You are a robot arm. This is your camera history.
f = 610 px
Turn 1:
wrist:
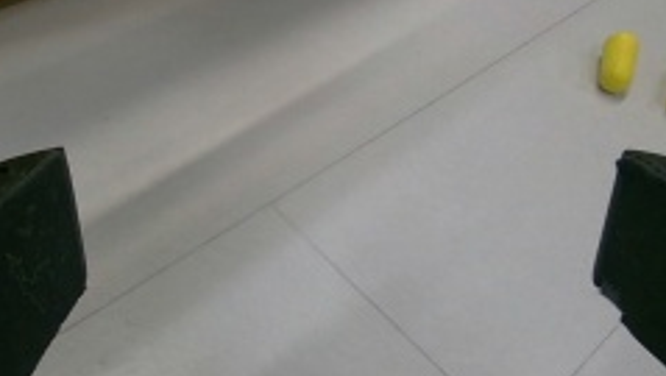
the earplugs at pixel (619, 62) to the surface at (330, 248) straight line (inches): 5.3
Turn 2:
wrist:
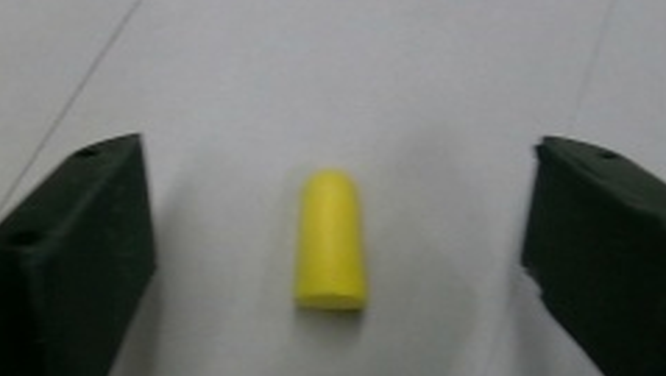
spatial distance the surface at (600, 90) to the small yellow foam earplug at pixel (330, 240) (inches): 2.9
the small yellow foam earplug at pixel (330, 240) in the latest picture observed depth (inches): 4.0
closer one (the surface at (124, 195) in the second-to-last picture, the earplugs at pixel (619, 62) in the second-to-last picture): surface at (124, 195) in the second-to-last picture
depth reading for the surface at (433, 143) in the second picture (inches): 4.9
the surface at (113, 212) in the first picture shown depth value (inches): 6.8
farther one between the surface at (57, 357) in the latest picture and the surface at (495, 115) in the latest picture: surface at (495, 115) in the latest picture
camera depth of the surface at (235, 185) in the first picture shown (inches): 7.3
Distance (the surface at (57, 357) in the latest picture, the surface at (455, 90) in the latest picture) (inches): 3.7
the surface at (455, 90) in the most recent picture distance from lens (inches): 5.1
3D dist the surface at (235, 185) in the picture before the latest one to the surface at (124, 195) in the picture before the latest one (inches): 1.3
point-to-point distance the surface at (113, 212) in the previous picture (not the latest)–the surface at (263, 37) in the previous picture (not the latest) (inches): 3.8
